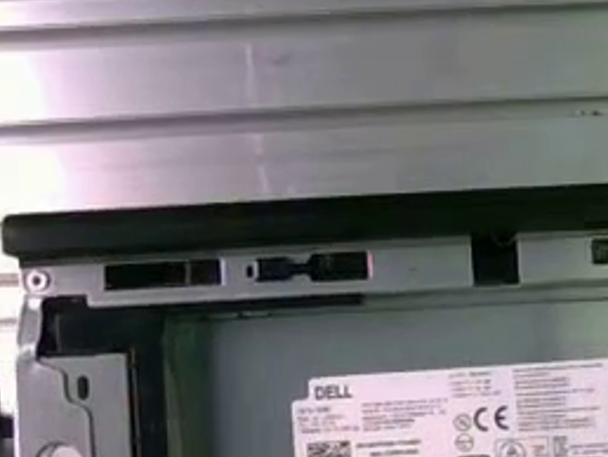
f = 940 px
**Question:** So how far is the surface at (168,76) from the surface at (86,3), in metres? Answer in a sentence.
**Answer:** Measured point to point, the surface at (168,76) and the surface at (86,3) are 0.046 metres apart.

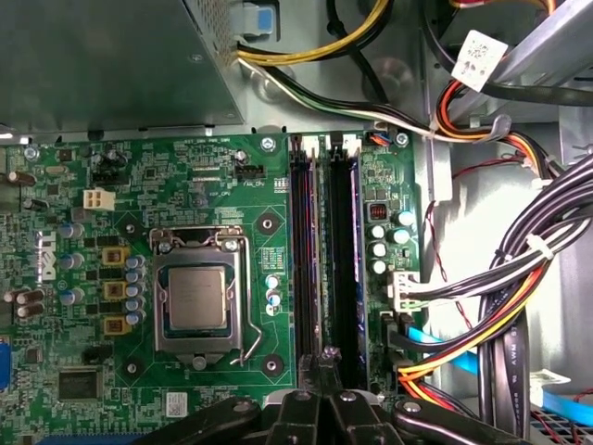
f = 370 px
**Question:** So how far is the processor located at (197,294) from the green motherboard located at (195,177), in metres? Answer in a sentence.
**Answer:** Measured point to point, the processor located at (197,294) and the green motherboard located at (195,177) are 0.063 metres apart.

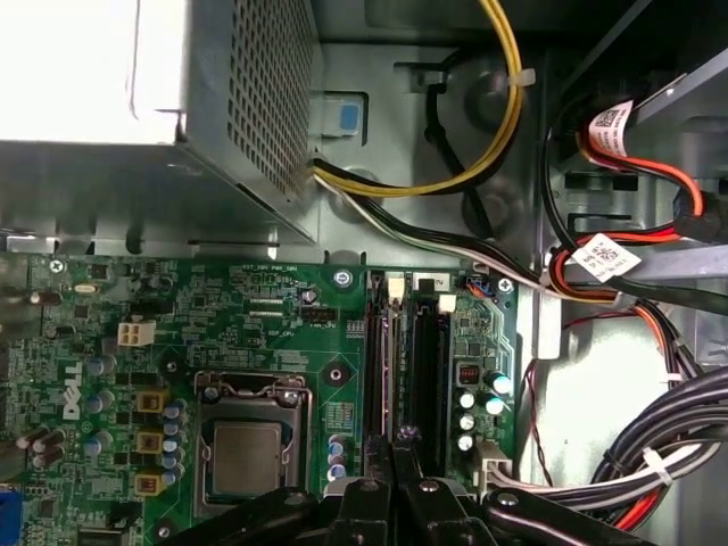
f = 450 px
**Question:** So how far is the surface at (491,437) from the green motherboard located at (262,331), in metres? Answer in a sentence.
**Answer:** Measured point to point, the surface at (491,437) and the green motherboard located at (262,331) are 0.112 metres apart.

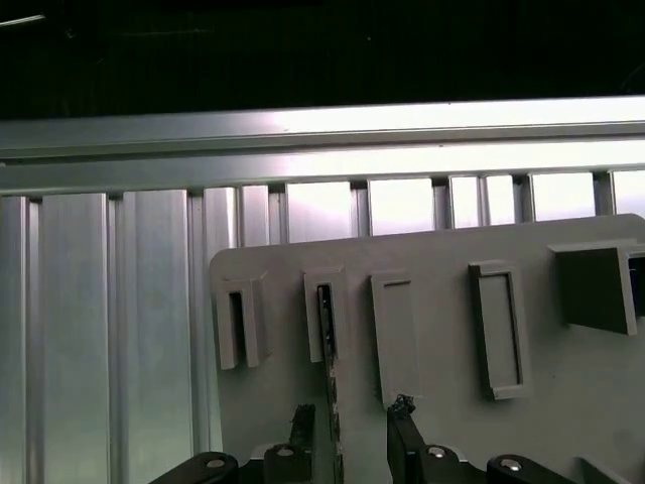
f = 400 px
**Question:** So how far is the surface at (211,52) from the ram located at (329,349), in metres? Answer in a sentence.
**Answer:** Measured point to point, the surface at (211,52) and the ram located at (329,349) are 0.839 metres apart.

